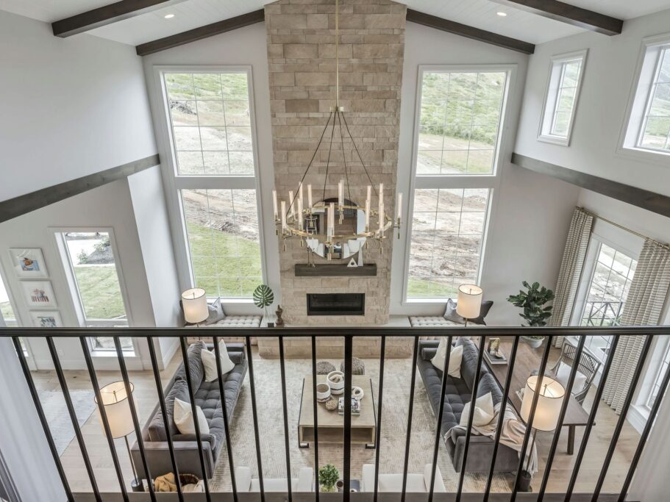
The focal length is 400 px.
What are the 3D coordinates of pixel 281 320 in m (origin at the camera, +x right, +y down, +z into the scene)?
(-0.83, 1.07, 6.11)

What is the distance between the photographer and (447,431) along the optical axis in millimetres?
4194

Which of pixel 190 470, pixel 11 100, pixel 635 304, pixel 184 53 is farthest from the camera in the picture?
pixel 184 53

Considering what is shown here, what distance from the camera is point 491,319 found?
6736mm

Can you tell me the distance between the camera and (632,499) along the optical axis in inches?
73.1

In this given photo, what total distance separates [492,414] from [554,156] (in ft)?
10.1

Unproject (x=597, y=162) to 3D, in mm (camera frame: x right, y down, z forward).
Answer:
(2653, -899, 4001)

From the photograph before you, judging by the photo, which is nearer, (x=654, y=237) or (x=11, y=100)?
(x=11, y=100)

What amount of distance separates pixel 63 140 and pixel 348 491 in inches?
150

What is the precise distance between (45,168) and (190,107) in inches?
108

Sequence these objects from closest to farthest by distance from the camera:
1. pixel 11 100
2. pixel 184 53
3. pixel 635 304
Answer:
pixel 11 100 < pixel 635 304 < pixel 184 53

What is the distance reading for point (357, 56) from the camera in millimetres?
4977

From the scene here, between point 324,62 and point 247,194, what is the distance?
2239 millimetres

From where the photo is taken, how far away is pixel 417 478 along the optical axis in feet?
11.7

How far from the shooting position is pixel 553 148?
15.8 ft

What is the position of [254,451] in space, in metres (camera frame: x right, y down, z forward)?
(-0.90, 2.23, 4.41)

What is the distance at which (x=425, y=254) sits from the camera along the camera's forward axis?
648 centimetres

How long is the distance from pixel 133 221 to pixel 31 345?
2.43 meters

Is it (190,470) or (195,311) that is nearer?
(190,470)

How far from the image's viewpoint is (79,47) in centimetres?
390

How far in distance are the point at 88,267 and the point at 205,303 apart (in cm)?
179

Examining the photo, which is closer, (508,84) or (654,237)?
(654,237)

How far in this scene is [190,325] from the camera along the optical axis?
21.4ft
